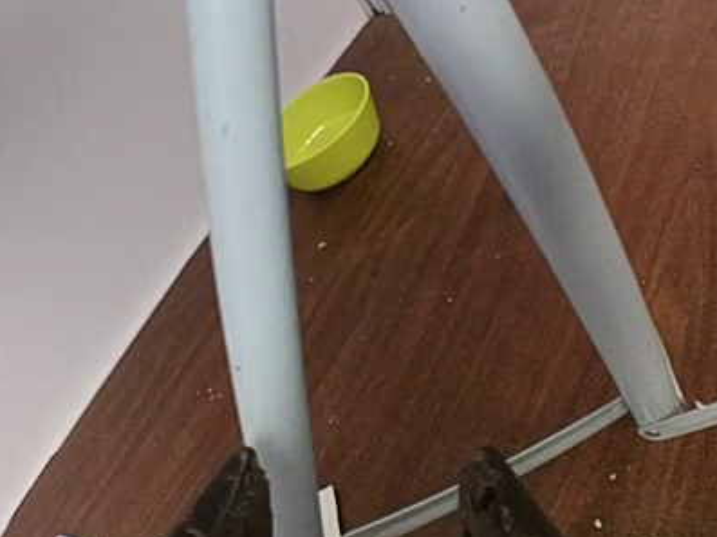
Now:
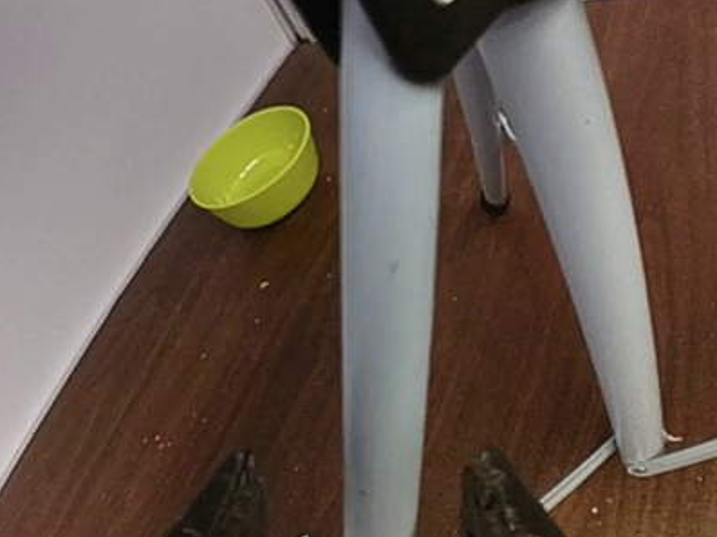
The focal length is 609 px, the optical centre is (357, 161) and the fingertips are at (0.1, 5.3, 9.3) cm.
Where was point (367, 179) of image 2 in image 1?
[195, 51]
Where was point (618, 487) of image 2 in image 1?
[636, 452]
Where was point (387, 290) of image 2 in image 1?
[220, 150]
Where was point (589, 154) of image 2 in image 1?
[469, 42]
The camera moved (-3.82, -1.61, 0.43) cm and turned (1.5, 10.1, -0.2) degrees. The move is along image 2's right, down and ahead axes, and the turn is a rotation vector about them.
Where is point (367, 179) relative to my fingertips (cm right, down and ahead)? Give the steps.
Match in image 1: (195, 51)
Lens distortion: small
Without the rotation = (195, 51) rotated by (-1.5, -10.1, 0.2) degrees = (75, 60)
Disparity in x = 75 - 367 = -292 px
Pixels from centre = 75 - 357 = -282 px
Depth = (focal length × move right - pixels from centre × move ahead) / disparity = (609 × (-3.82) - (-282) × 0.43) / (-292) = (-2326.38 - (-121.26)) / (-292) = -2205.12 / (-292) = 7.6 cm
Right of the camera = (x - centre x) × depth / focal length = (367 - 357) × 7.6 / 609 = 0.1 cm
Down from the camera = (y - centre y) × depth / focal length = (179 - 161) × 7.6 / 609 = 0.2 cm
Offset = (right, down, depth) - fingertips = (0.1, 0.2, 7.6) - (0.1, 5.3, 9.3) = (0.0, -5.1, -1.7) cm
Would the fingertips close on that exact spot? no
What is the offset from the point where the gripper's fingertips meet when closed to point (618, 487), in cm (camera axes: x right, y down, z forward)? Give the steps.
Match in image 1: (636, 452)
Lens distortion: large, but it mostly cancels out here
Without the rotation = (636, 452) rotated by (-1.5, -10.1, 0.2) degrees = (516, 454)
Disparity in x = 516 - 618 = -102 px
Pixels from centre = 516 - 357 = 159 px
Depth = (focal length × move right - pixels from centre × move ahead) / disparity = (609 × (-3.82) - 159 × 0.43) / (-102) = (-2326.38 - 68.37) / (-102) = -2394.75 / (-102) = 23.5 cm
Right of the camera ≈ 12.0 cm
Down from the camera ≈ 14.9 cm
Offset = (right, down, depth) - fingertips = (12.0, 14.9, 23.5) - (0.1, 5.3, 9.3) = (11.9, 9.6, 14.2) cm
Would the fingertips close on that exact spot? no
